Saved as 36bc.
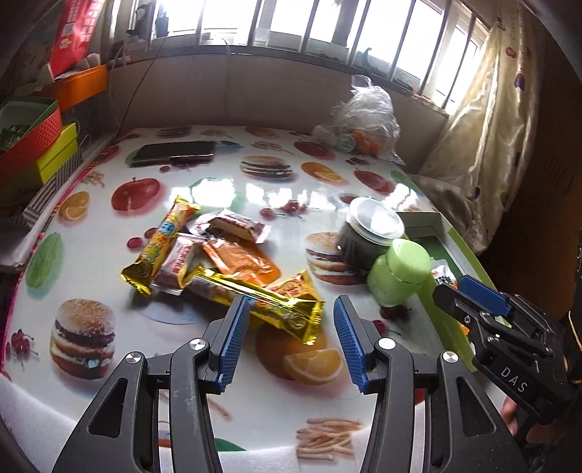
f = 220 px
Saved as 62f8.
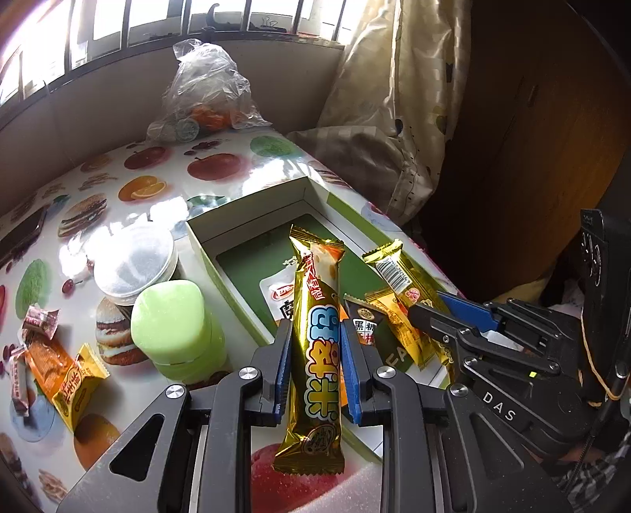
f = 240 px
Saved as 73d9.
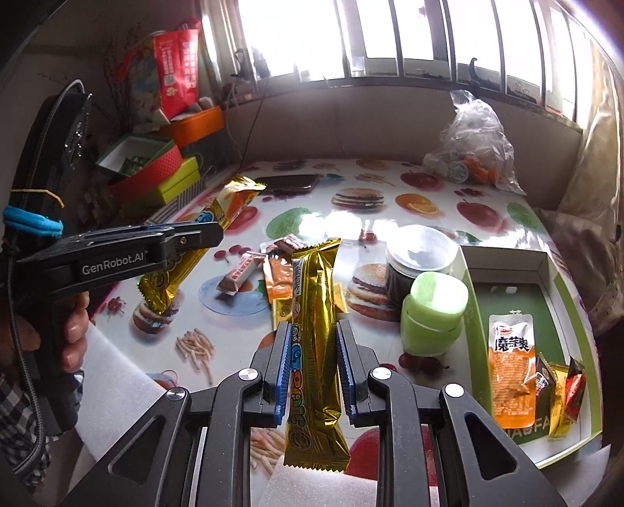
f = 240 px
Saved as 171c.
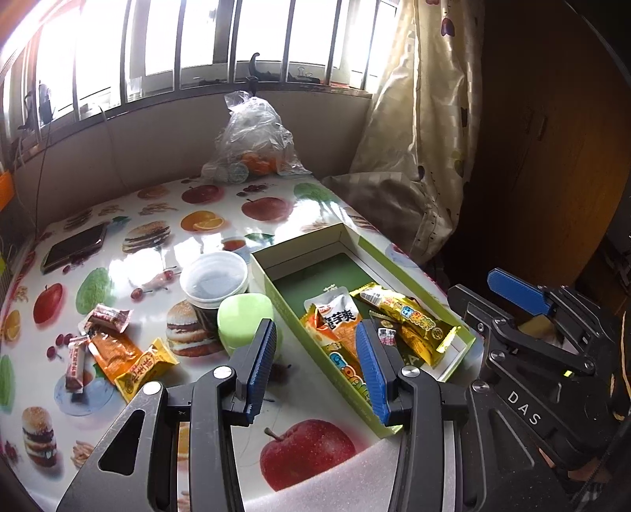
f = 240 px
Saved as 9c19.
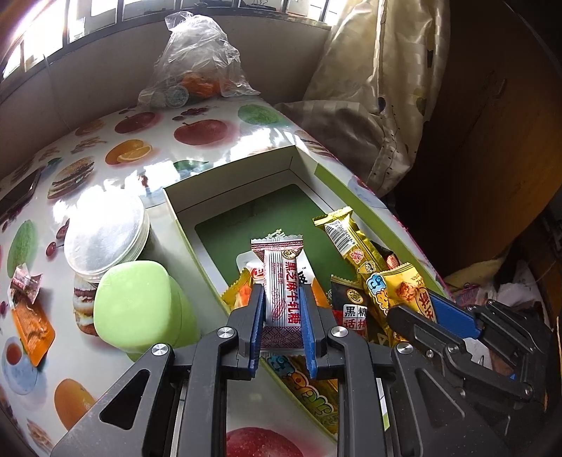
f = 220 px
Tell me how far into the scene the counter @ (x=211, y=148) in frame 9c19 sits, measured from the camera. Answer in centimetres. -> 26.1
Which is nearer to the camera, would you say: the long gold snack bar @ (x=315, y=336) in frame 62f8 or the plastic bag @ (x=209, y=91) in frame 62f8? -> long gold snack bar
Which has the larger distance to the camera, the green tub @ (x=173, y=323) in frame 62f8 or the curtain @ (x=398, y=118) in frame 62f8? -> curtain
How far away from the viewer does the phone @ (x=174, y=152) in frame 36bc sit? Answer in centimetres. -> 35.0
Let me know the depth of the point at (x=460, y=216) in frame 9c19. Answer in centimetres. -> 59.2
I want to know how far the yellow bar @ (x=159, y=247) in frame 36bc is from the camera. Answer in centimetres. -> 19.8
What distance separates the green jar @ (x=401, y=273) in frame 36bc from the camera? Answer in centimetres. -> 19.4
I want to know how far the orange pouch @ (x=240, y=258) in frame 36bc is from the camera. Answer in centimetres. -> 22.8
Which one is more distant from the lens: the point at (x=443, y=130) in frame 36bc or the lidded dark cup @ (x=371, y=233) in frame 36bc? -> point at (x=443, y=130) in frame 36bc
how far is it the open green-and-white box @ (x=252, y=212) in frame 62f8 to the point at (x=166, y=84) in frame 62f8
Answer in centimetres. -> 43.3
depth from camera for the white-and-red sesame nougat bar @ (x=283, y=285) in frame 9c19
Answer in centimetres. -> 11.6
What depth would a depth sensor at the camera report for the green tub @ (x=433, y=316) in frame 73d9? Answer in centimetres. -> 15.5
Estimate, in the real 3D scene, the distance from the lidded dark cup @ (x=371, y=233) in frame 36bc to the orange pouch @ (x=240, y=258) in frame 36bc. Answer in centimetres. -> 13.8
